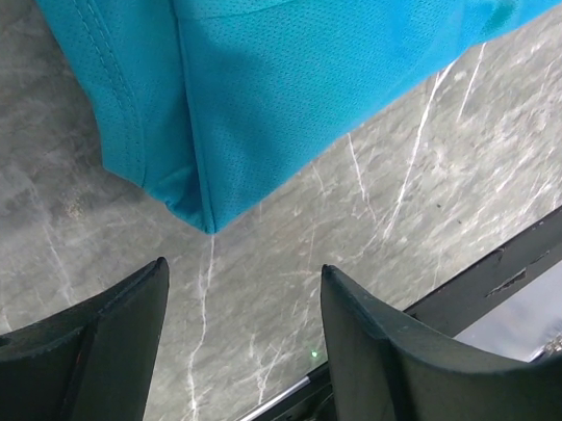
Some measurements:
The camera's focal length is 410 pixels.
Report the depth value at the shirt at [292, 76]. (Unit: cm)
About 13.7 cm
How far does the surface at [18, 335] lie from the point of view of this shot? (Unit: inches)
About 3.0 in
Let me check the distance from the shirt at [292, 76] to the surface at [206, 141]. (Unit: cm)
About 3.6 cm
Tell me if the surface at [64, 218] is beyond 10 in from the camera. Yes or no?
No
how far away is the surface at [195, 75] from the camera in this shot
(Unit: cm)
About 12.9 cm
